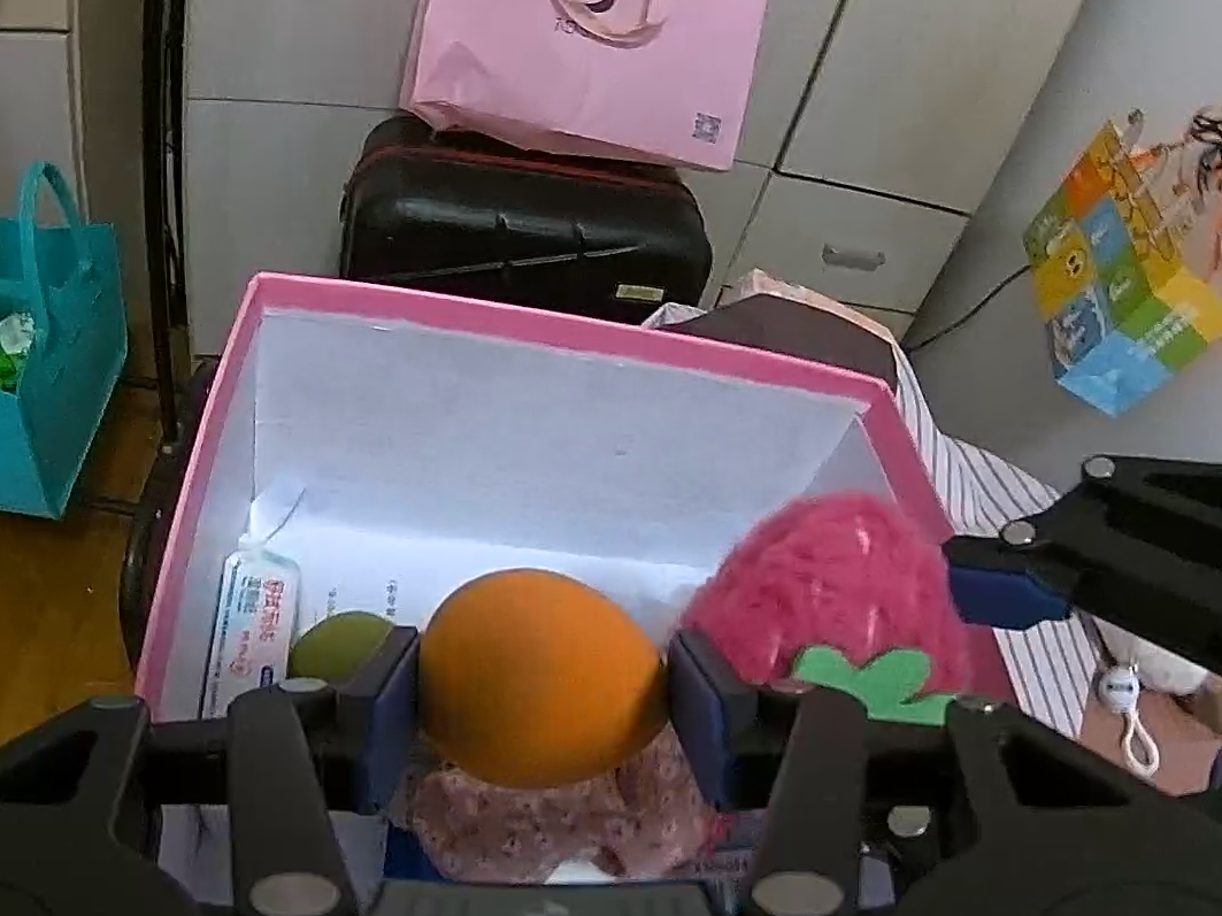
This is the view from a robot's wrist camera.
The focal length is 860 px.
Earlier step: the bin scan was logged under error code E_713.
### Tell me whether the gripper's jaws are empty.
No, the jaws are holding something.

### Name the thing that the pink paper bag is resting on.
the black suitcase

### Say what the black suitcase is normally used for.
carrying belongings when travelling

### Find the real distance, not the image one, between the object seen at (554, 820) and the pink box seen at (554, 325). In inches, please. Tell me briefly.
Around 5.3 inches.

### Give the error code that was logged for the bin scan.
E_713

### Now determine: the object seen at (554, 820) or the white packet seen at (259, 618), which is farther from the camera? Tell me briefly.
Farther: the white packet

